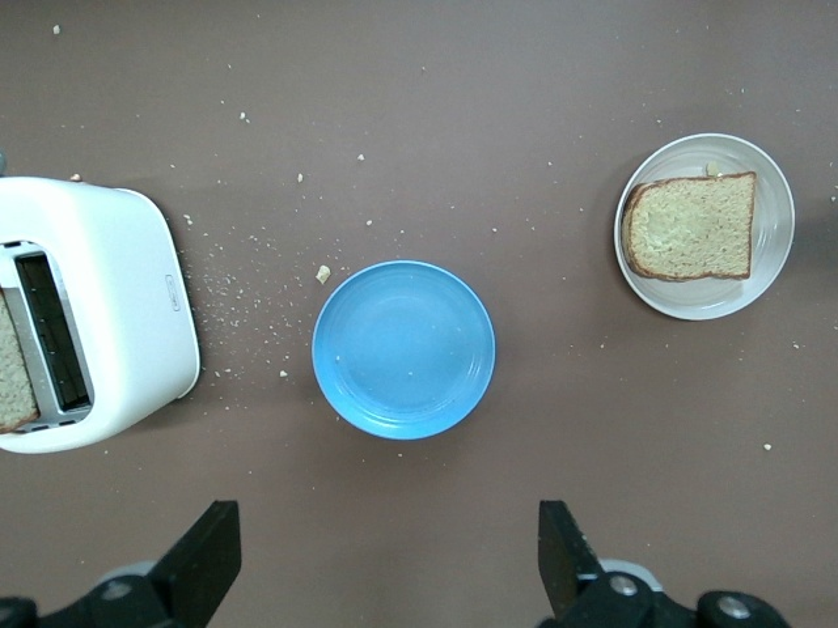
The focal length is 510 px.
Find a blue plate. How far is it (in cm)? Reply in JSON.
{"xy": [402, 347], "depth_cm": 56.8}
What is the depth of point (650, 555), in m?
0.62
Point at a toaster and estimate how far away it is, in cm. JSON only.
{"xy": [92, 280], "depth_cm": 39.8}
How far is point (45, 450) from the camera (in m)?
0.41
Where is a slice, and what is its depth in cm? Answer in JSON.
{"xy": [688, 223], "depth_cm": 54.0}
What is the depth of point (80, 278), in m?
0.39
